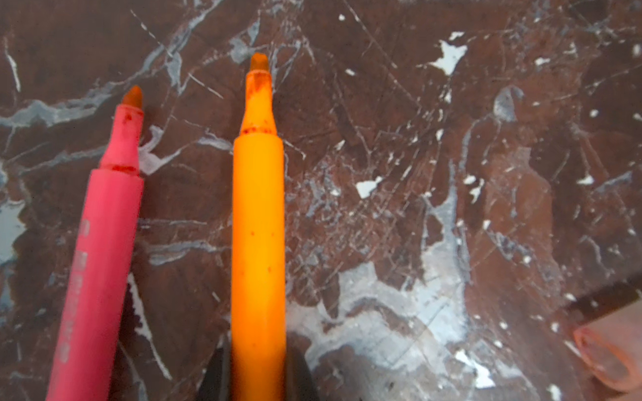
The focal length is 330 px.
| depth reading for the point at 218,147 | 10.3 cm. |
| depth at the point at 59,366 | 8.0 cm. |
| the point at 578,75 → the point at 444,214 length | 6.3 cm. |
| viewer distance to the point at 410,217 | 11.1 cm. |
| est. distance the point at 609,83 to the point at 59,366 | 18.4 cm. |
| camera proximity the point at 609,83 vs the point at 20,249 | The point at 20,249. |
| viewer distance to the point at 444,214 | 11.2 cm. |
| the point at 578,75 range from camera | 12.3 cm. |
